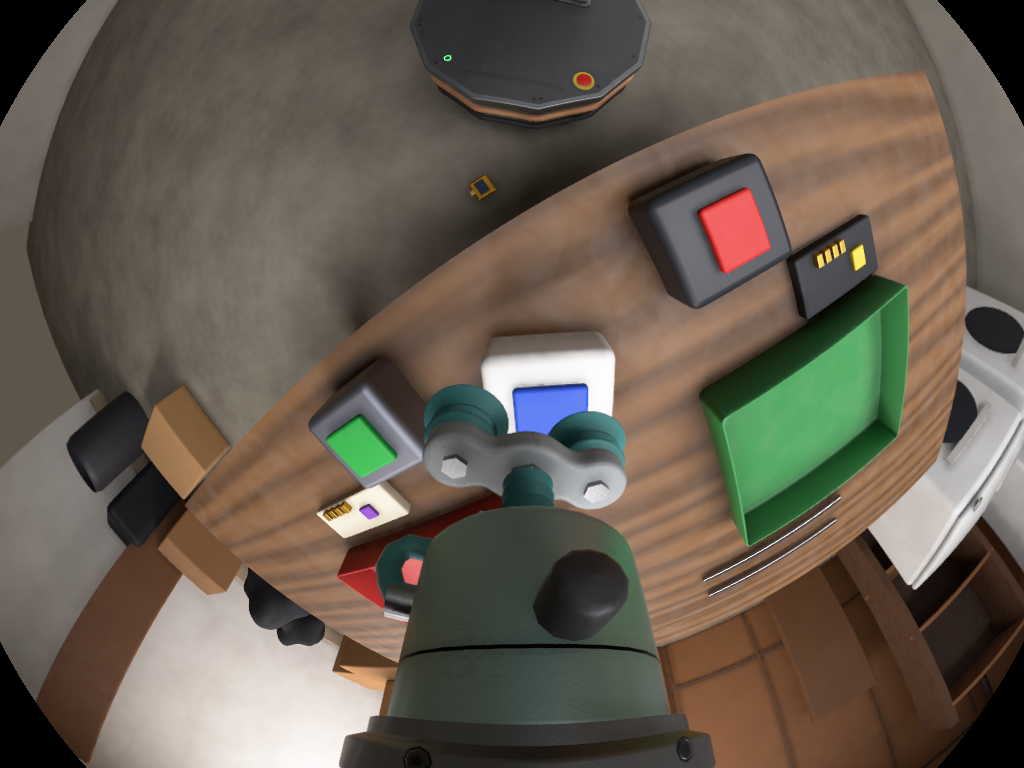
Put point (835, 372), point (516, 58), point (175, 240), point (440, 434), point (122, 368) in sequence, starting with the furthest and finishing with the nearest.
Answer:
point (122, 368) → point (175, 240) → point (516, 58) → point (835, 372) → point (440, 434)

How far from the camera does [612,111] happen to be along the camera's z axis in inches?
29.65

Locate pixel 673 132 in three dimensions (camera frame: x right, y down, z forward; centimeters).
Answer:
(48.5, -75.5, 76.4)

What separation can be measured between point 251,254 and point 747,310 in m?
1.410

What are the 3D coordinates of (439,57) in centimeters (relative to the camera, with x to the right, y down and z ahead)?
(-16.2, -72.8, 51.3)

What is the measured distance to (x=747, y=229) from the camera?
164 mm

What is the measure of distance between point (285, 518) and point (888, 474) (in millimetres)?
1000

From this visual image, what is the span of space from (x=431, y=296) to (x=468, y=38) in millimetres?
746

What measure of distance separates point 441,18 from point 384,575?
0.974 m

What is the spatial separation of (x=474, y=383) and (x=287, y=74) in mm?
1341

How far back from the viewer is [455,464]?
0.105 m

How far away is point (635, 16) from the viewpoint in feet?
1.429

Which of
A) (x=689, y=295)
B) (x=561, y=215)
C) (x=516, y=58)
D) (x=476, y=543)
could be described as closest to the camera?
(x=476, y=543)

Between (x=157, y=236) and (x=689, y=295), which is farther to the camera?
(x=157, y=236)

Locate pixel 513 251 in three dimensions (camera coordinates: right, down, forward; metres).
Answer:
(0.001, -0.094, 0.234)

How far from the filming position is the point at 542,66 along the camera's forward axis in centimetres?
52.5

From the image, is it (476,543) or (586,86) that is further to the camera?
(586,86)

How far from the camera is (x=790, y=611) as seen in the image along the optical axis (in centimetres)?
155.4

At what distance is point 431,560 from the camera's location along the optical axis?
63 mm

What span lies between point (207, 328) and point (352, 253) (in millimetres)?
838

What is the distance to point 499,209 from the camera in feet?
2.969

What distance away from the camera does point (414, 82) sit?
2.361 feet
